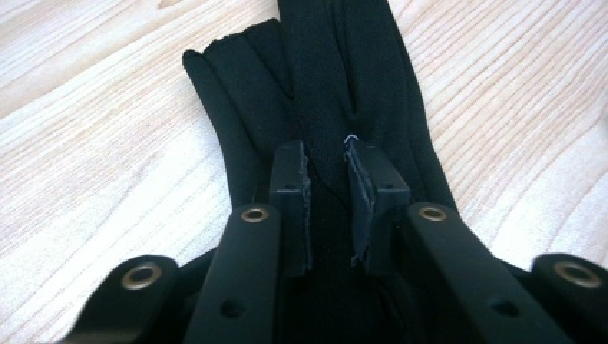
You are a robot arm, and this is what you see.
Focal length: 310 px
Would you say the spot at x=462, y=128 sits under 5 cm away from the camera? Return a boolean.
false
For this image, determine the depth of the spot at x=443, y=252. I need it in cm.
6.2 cm
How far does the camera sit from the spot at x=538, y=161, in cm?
11.5 cm
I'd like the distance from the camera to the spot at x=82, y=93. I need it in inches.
5.2 in
